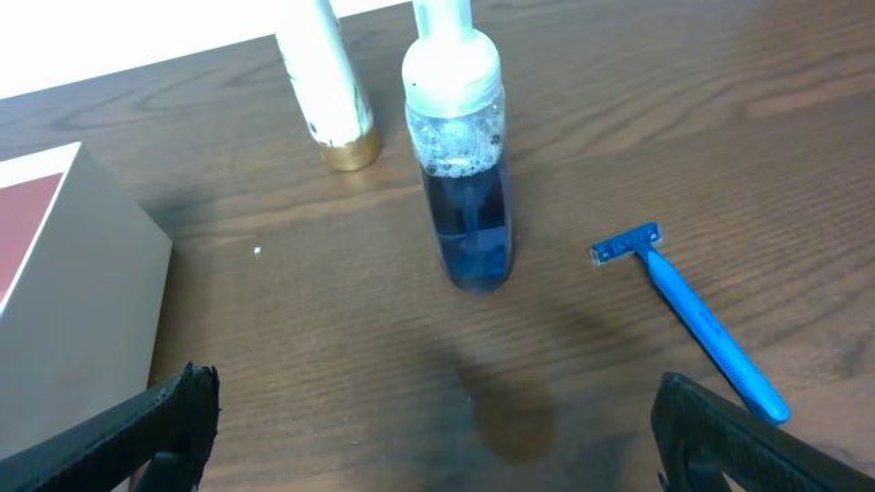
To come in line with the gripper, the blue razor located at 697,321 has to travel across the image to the left.
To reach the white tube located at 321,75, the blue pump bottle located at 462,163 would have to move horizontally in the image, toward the left.
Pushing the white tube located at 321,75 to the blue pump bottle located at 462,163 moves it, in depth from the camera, closer
